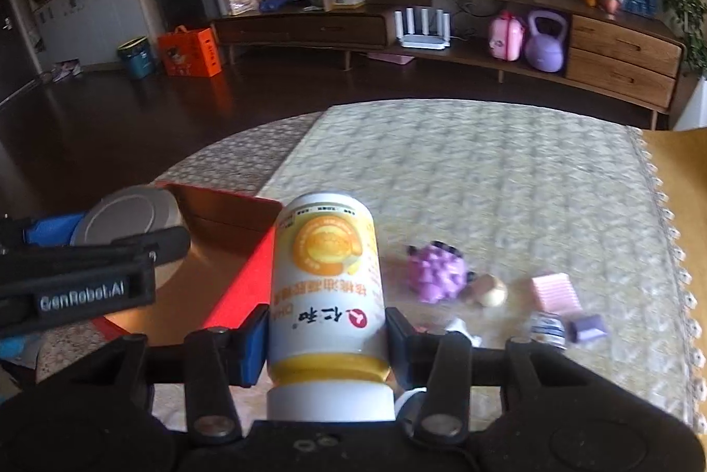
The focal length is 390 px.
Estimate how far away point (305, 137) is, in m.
0.568
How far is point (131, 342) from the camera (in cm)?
8.4
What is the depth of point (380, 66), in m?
1.952
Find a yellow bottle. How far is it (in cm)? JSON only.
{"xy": [324, 275], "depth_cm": 12.3}
